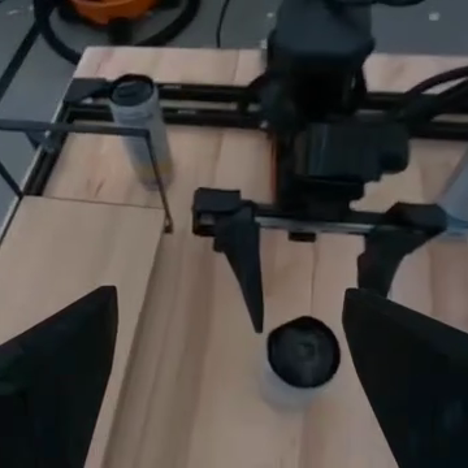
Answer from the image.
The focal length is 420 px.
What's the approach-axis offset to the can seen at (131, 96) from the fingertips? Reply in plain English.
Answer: The can seen at (131, 96): 401 millimetres.
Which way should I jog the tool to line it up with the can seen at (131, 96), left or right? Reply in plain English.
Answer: Left, no doubt.
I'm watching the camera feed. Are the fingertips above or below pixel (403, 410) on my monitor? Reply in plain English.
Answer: In the photo, the fingertips are above pixel (403, 410).
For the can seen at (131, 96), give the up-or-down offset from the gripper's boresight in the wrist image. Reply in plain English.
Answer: Looks like 44 millimetres up.
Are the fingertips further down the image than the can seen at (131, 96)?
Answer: Yes.
